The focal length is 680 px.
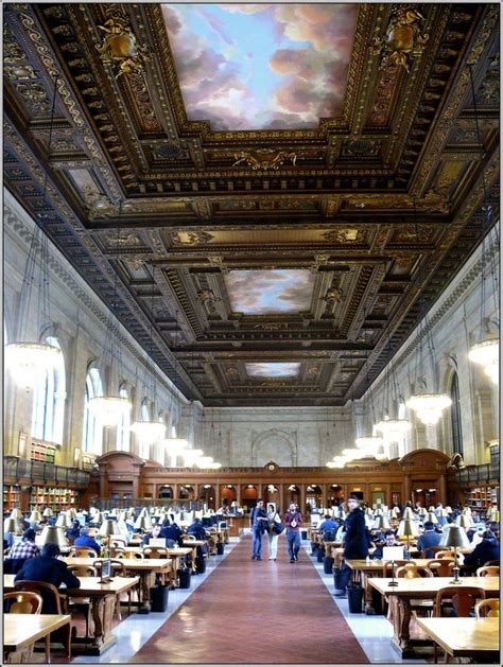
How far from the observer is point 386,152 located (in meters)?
11.8

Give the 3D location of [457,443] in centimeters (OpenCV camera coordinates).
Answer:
(681, 364, 2248)

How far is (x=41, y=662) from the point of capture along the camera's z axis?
6.69 meters

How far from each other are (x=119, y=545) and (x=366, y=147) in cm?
795

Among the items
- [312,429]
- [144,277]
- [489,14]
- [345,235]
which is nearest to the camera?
[489,14]

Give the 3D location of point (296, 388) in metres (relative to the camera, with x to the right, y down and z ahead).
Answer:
(2.45, 3.00, 37.03)

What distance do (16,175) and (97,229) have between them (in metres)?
2.41

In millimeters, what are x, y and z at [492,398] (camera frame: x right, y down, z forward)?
(6282, 1684, 17719)

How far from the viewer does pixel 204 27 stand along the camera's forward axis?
915cm

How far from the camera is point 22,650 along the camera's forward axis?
473 centimetres

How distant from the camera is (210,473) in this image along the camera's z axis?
31.5 m

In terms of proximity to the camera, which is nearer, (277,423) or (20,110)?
(20,110)

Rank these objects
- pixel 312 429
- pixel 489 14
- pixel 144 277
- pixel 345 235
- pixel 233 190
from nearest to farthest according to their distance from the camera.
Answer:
1. pixel 489 14
2. pixel 233 190
3. pixel 345 235
4. pixel 144 277
5. pixel 312 429

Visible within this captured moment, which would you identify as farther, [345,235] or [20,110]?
[345,235]

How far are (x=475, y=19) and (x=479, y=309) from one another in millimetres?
9987

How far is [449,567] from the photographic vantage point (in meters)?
8.40

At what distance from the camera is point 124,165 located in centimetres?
1205

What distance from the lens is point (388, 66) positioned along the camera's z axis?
966cm

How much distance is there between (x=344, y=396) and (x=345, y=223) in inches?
1033

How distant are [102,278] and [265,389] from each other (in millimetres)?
20036

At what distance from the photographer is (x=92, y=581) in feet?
25.2

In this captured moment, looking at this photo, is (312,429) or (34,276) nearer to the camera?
(34,276)

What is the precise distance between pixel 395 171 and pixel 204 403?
3123 cm
